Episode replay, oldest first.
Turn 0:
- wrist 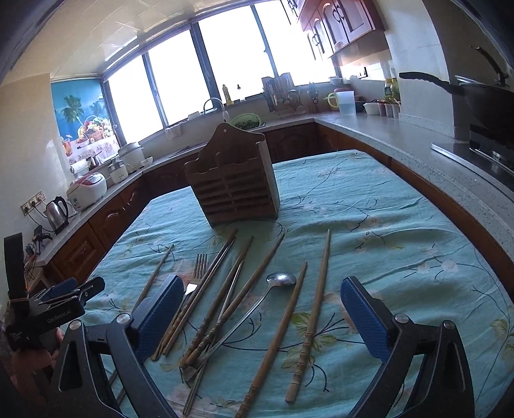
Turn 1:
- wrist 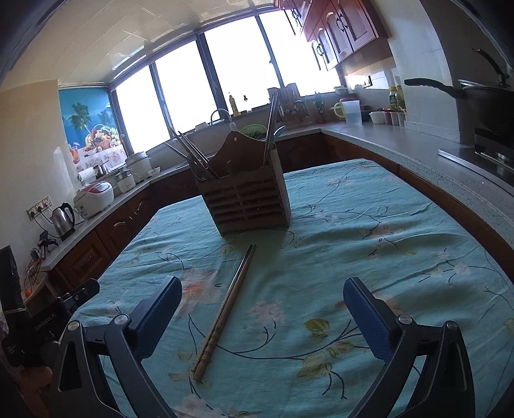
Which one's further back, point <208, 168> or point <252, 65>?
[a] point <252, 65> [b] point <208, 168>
[a]
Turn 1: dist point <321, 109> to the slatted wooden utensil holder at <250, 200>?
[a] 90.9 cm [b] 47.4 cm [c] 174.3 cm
[c]
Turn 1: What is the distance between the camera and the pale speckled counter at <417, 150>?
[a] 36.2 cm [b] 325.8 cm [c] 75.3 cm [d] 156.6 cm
[a]
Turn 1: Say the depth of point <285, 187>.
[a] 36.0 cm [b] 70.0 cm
[a]
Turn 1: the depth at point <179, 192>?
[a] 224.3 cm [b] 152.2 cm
[b]
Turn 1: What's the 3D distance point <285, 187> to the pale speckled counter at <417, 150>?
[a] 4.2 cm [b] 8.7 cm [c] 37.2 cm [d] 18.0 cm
[c]
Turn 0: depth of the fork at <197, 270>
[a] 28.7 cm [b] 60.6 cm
[a]
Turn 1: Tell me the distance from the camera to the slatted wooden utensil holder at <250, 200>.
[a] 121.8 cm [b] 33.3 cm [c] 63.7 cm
[b]
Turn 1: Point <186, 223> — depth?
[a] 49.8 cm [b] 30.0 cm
[a]
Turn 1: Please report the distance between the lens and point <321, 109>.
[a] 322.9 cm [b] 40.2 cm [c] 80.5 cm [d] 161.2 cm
[d]
